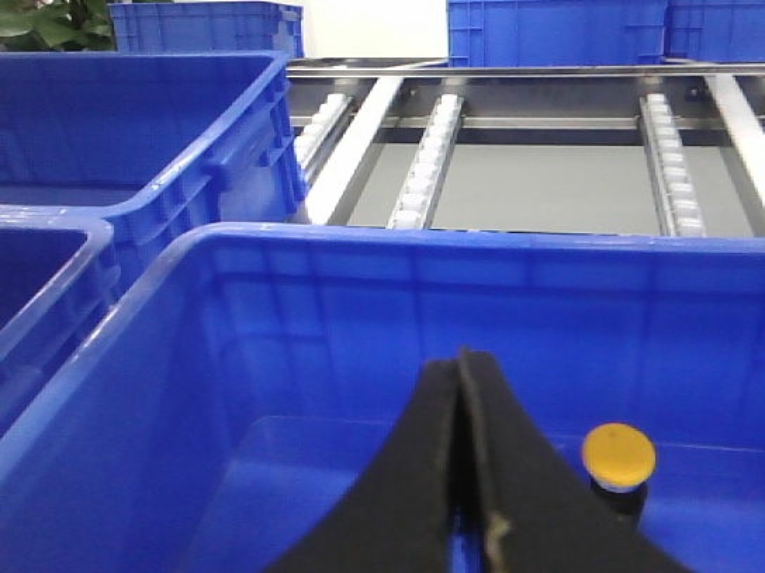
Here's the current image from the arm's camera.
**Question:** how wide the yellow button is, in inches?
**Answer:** around 1.5 inches

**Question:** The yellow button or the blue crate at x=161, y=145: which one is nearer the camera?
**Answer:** the yellow button

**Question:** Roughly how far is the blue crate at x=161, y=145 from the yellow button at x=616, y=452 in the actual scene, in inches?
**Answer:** around 24.4 inches

